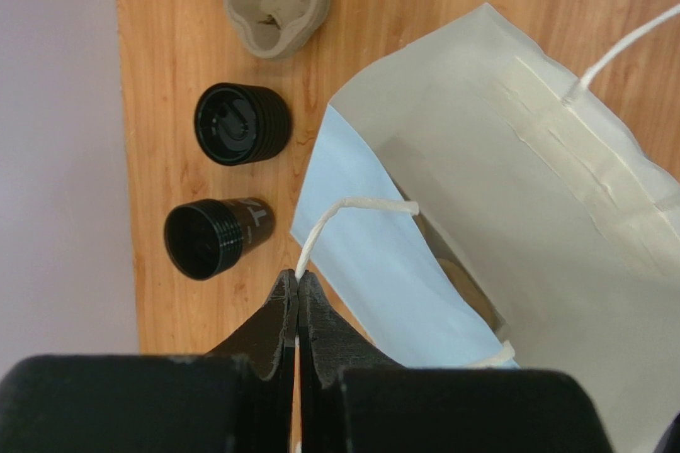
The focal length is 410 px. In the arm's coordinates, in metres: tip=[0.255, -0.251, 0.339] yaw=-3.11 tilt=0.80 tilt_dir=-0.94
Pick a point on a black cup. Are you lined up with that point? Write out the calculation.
Black cup: at (243, 121)
Spot straight below the gripper: (462, 184)
Gap right in the image ~ -0.228 m
Gap up in the image ~ 0.062 m
Image right, in the arm's axes = (cos(yaw), sin(yaw)) = (cos(-3.11), sin(-3.11)) = (-1.000, -0.032)
Image up, in the arm's axes = (-sin(yaw), cos(yaw)) = (0.032, -1.000)
Move = gap right * image right + gap up * image up = -0.228 * (-1.000, -0.032) + 0.062 * (0.032, -1.000) = (0.230, -0.055) m
Target = tip + move = (0.255, -0.251) + (0.230, -0.055) = (0.485, -0.306) m
Length of the move = sqrt(0.230**2 + (-0.055)**2) = 0.236 m
Lined up (within 0.02 m)? 0.236 >= 0.02, so no
